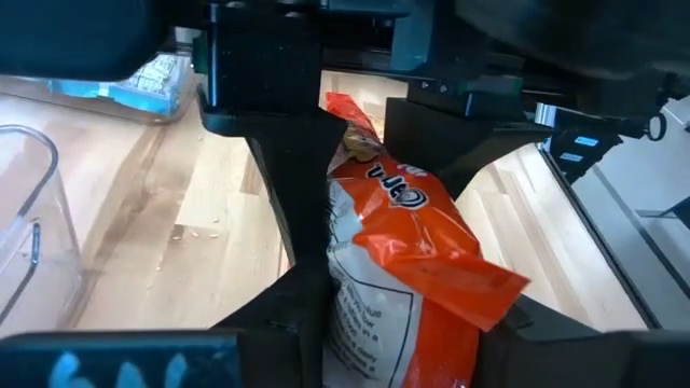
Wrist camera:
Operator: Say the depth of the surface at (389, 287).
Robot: approximately 7.0 cm
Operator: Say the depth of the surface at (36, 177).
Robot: approximately 27.4 cm
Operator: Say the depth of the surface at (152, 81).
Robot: approximately 33.8 cm
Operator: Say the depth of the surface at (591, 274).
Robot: approximately 37.1 cm
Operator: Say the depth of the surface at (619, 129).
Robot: approximately 62.7 cm
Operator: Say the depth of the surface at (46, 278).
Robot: approximately 22.8 cm
